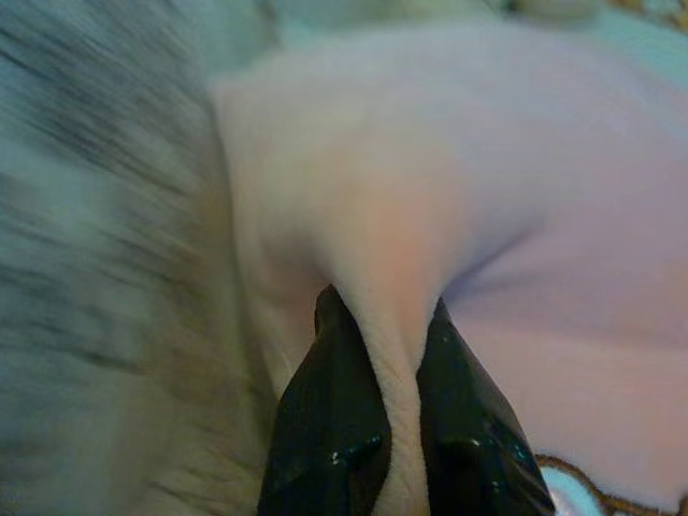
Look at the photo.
depth to the point at (273, 284): 11.3 cm
the point at (410, 343) or the point at (589, 466) in front: the point at (410, 343)
farther object (the point at (270, 253) | the point at (491, 410)): the point at (270, 253)
direct distance the point at (270, 253)–the point at (589, 466): 8.8 cm
distance camera to the point at (344, 391): 6.1 cm
viewer distance to the point at (416, 469): 6.1 cm
